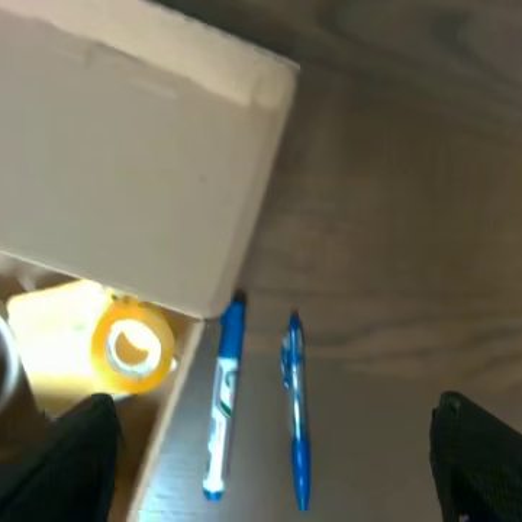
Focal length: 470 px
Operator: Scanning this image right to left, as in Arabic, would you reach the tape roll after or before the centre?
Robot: after
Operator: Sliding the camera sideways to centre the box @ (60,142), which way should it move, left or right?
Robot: left
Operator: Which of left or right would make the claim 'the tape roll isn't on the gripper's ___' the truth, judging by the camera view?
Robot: right
